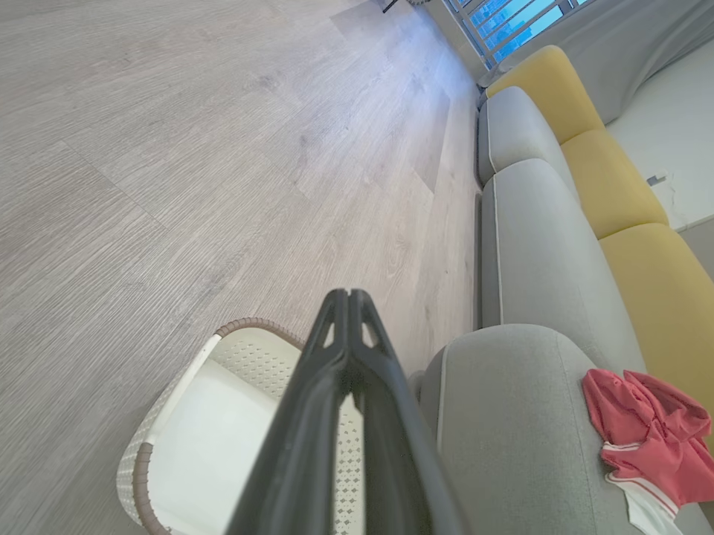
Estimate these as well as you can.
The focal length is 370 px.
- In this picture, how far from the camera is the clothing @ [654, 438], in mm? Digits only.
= 490
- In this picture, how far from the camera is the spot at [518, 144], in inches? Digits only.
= 69.9
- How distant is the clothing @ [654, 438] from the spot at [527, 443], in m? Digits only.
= 0.169
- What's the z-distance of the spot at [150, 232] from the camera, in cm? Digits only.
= 53.2
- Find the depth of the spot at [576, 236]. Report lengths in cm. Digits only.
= 122.4
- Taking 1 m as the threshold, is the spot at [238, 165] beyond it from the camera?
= no
